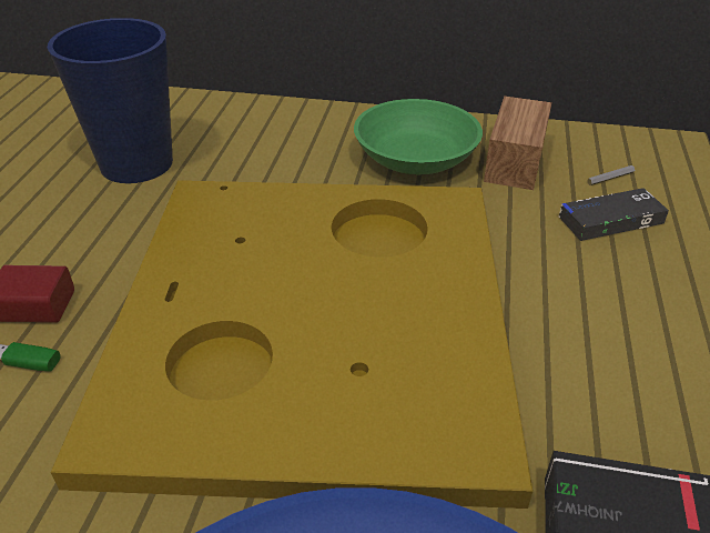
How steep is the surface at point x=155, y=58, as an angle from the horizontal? about 83 deg
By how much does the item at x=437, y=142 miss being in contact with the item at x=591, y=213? about 6.5 cm
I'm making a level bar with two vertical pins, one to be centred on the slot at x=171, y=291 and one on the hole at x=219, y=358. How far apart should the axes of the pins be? about 5.4 cm
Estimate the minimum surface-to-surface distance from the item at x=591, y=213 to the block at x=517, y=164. about 3.1 cm
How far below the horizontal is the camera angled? about 40 deg
